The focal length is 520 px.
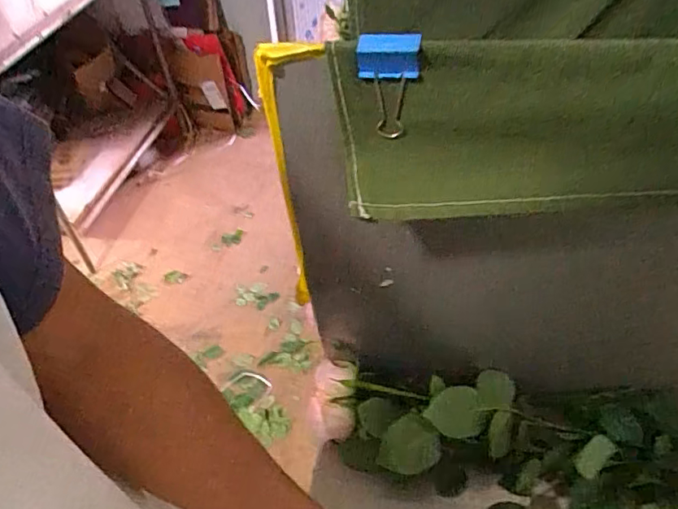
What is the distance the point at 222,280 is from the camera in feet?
5.36

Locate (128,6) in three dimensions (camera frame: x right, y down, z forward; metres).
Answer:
(-0.697, -0.824, 1.722)

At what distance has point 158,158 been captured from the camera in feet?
6.06

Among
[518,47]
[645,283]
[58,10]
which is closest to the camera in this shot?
[518,47]

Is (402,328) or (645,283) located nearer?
(645,283)

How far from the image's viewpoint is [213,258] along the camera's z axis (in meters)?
1.68

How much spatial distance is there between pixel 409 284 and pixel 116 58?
1.80m

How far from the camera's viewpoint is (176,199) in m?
1.87

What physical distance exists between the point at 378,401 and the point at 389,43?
35.2 centimetres

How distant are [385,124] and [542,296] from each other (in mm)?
204

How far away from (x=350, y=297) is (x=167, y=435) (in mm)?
190

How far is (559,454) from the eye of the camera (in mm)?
474

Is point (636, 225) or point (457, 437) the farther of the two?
point (457, 437)

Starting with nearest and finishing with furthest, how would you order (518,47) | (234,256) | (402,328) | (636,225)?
(518,47) → (636,225) → (402,328) → (234,256)

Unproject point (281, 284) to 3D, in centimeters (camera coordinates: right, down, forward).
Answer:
(-17.8, 9.4, 160.9)

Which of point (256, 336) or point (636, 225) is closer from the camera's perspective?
point (636, 225)

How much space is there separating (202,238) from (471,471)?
1405mm

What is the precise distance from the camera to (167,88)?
73.32 inches

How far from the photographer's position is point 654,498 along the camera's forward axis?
1.484ft

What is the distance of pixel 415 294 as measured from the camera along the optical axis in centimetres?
42.4

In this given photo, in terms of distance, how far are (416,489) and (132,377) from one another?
0.30 m

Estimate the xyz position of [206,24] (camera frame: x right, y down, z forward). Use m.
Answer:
(-0.435, -0.757, 1.711)

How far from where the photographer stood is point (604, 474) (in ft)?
1.52
